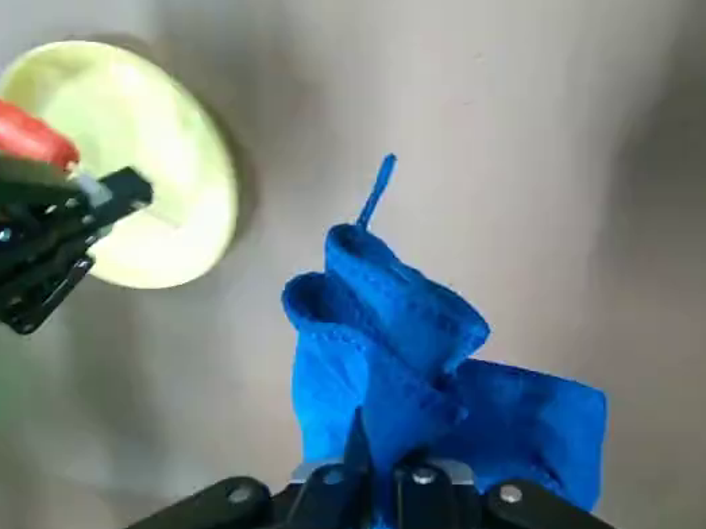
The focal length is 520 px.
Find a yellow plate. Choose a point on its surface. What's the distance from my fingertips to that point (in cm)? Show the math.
Where the fingertips would meet: at (392, 432), depth ~ 15.6 cm
Yellow plate: at (127, 115), depth ~ 36.7 cm
Forward = object depth - fingertip depth = 36.7 - 15.6 = 21.1 cm
Right of the fingertips ~ -20.0 cm
Down from the fingertips ~ -15.0 cm
Total distance = sqrt(forward**2 + right**2 + down**2) = sqrt(21.1**2 + (-20.0)**2 + (-15.0)**2) = 32.7 cm
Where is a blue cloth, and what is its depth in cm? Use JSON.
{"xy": [388, 340], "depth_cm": 13.8}
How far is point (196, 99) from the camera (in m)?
0.36
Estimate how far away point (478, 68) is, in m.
0.32
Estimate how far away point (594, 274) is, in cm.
36.8
